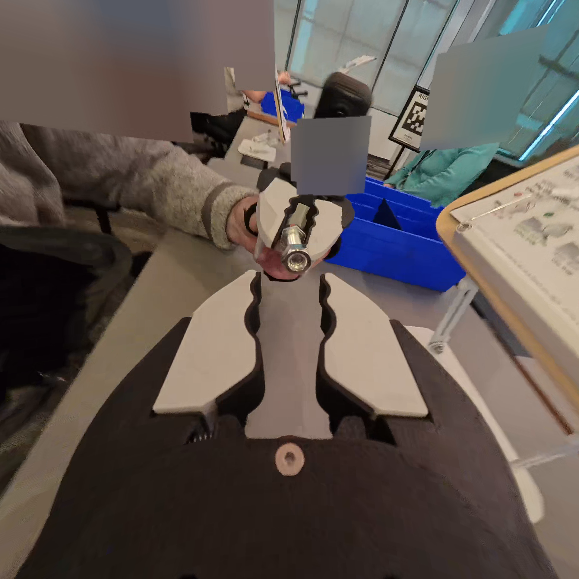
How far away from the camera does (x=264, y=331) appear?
30.4 cm

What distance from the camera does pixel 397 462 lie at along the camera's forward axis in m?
0.050

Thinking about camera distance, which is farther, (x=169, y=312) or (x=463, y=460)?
(x=169, y=312)

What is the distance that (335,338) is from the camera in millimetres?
85

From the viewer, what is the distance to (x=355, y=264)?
17.71 inches

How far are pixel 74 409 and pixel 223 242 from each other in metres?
0.233

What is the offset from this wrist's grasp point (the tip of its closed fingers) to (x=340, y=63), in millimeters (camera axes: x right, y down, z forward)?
(834, -3686, 3820)

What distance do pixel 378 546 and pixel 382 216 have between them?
58.2 centimetres

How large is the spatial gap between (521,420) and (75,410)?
19.72 inches

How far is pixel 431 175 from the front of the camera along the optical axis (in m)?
1.256

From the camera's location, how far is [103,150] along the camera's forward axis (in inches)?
12.40

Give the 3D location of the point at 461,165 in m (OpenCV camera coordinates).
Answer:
(0.763, -0.550, 1.076)

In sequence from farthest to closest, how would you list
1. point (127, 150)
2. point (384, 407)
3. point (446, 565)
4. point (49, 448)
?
point (127, 150) → point (49, 448) → point (384, 407) → point (446, 565)

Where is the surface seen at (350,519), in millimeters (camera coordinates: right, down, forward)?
(11, 40, 43)

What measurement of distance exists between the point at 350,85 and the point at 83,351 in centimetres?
40.3

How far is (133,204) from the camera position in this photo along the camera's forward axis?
0.376 m

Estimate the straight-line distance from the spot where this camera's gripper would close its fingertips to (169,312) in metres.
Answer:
0.201

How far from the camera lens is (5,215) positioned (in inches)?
8.69

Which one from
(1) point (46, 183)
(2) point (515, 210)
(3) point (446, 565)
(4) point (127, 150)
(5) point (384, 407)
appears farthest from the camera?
(4) point (127, 150)

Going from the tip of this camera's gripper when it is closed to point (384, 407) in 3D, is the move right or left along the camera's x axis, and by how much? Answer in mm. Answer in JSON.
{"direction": "right", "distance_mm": 25}

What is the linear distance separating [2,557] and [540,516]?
0.430 metres

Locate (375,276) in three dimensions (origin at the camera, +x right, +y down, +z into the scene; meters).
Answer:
(0.165, -0.025, 0.465)

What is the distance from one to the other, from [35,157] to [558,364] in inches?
18.43

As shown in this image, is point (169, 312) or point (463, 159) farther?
point (463, 159)

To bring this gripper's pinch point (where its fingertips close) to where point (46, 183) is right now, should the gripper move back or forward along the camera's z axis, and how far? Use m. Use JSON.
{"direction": "forward", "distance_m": 0.122}

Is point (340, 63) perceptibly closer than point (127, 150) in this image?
No

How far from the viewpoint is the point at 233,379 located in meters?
0.070
